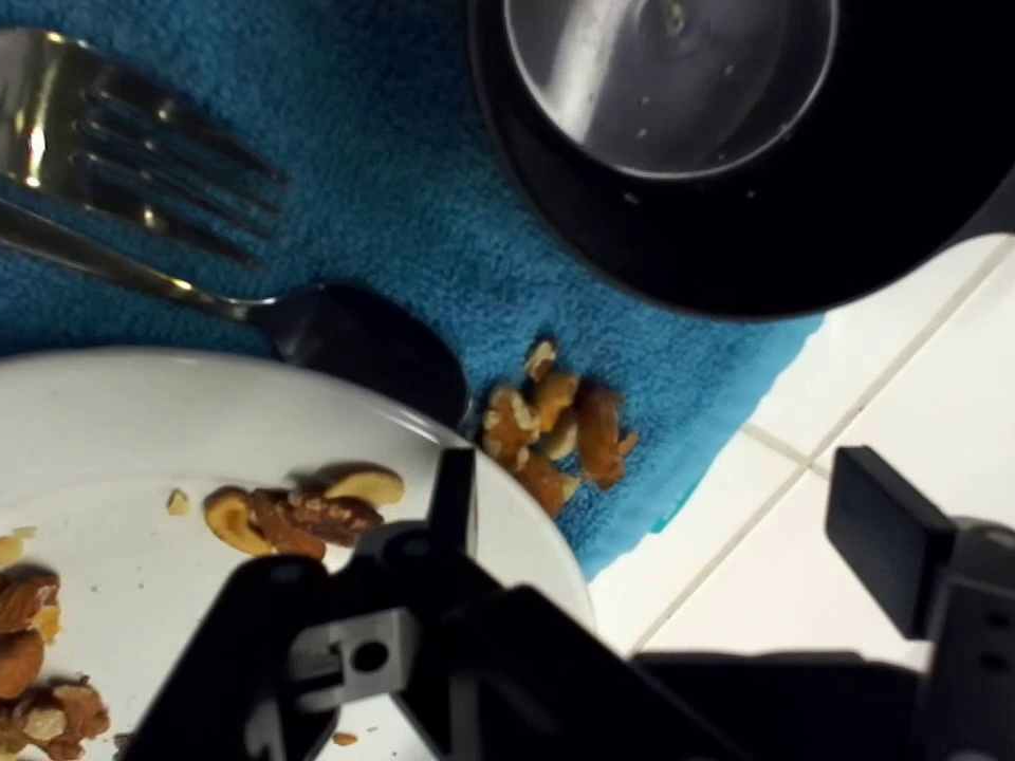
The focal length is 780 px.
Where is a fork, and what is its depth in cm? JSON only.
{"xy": [72, 125], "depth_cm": 14.5}
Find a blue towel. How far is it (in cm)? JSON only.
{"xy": [331, 77], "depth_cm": 15.0}
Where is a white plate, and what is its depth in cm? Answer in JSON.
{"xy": [49, 442], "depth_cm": 16.5}
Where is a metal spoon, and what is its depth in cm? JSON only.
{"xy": [340, 331], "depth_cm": 17.3}
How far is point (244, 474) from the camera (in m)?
0.179
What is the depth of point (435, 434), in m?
0.175
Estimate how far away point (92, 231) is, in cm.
15.6
